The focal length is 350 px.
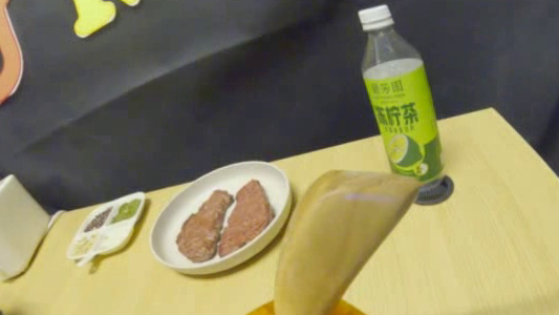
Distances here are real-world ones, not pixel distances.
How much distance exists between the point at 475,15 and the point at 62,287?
0.859 m

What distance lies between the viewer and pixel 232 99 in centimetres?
61.7

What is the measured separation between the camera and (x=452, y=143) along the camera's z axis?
383mm

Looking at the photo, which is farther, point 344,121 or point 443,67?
point 344,121

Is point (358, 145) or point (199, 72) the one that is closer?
point (358, 145)

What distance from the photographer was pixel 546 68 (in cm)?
45.6

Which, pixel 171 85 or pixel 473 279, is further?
pixel 171 85

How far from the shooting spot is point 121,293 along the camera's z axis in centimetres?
36.7

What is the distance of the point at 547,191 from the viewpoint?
254 mm

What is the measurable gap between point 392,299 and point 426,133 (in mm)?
174

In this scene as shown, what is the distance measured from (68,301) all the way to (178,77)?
48.4cm

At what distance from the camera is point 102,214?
0.562m

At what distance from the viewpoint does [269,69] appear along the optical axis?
58.0cm

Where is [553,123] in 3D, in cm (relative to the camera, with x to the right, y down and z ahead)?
(54.7, -8.4, 50.6)

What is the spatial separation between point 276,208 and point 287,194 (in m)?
0.026

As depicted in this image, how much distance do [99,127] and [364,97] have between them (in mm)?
564

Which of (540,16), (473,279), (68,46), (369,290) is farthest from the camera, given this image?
(68,46)

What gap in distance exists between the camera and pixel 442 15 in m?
0.472

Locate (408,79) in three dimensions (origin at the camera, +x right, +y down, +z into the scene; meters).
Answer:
(0.113, -0.079, 0.274)

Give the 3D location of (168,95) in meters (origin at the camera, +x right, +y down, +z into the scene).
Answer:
(-0.219, -0.139, 0.624)

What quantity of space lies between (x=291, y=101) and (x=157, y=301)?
0.438 meters

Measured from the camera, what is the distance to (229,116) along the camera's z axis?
63.5 cm

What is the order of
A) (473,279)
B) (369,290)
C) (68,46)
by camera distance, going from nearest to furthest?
1. (473,279)
2. (369,290)
3. (68,46)
